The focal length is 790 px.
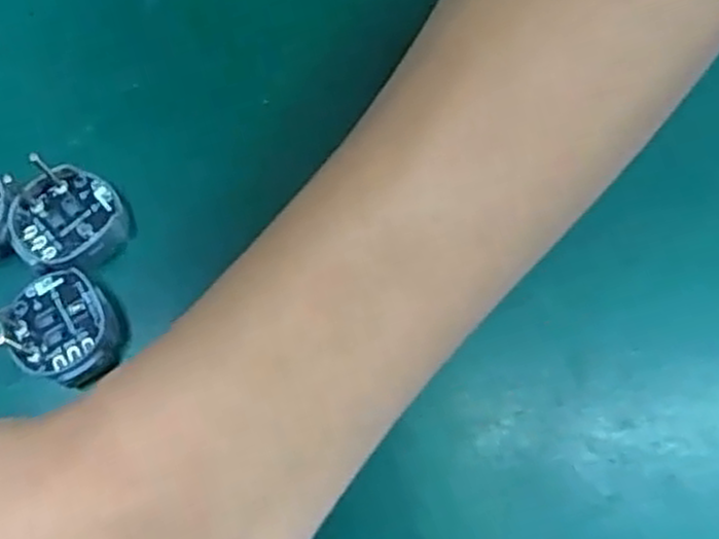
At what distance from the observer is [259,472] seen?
15.5cm

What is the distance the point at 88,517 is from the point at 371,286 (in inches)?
2.66

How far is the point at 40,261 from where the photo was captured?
202 millimetres

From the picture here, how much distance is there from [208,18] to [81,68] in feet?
0.133

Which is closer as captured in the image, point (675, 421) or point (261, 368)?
point (261, 368)

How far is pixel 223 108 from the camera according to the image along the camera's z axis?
8.79 inches

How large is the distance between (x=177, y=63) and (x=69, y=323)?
82 millimetres

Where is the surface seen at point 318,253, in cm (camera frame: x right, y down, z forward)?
(-0.8, -0.3, 15.7)

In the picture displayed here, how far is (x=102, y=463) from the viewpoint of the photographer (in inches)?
5.86

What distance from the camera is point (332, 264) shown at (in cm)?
15.7

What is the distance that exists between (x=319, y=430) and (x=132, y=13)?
0.472 feet

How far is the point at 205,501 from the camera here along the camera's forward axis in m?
0.151

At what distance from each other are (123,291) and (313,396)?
7.7 cm

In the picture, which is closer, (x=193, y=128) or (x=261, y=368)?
(x=261, y=368)

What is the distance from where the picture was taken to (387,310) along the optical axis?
0.521 feet

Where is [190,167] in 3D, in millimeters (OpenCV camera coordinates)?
(-48, -29, 219)

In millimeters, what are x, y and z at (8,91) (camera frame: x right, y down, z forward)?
(-104, -53, 224)

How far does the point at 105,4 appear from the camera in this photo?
0.231m

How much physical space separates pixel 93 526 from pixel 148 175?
0.104 metres

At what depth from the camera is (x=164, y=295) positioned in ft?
0.690
